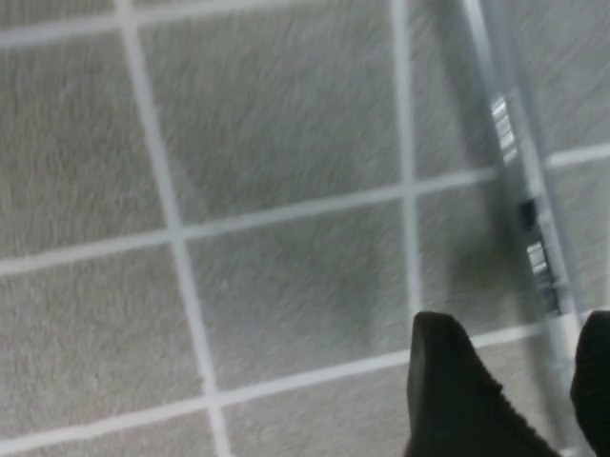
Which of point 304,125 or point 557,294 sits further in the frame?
point 557,294

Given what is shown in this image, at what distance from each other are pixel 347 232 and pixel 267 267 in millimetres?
18

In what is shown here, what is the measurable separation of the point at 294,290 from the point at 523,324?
0.177ft

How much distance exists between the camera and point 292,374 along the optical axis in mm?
128

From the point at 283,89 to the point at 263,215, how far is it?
2.5 centimetres

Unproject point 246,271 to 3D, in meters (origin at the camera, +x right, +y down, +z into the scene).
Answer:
(-0.011, 0.007, 0.119)

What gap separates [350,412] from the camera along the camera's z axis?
5.26 inches

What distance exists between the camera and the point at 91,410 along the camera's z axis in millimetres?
124

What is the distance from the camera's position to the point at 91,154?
0.107 meters

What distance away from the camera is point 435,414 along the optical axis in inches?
2.94

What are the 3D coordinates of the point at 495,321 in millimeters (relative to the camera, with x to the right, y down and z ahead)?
(44, 19, 132)

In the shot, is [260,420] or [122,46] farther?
[260,420]

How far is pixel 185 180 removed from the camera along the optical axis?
111 mm

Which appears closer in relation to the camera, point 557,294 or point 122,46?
point 122,46

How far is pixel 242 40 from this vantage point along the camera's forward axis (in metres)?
0.104

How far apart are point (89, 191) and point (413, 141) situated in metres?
0.063

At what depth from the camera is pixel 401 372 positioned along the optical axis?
5.21 inches

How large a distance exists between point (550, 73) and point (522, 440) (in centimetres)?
7.7

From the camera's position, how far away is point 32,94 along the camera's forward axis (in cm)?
10.2

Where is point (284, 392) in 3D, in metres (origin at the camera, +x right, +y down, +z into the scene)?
(-0.003, 0.035, 0.129)
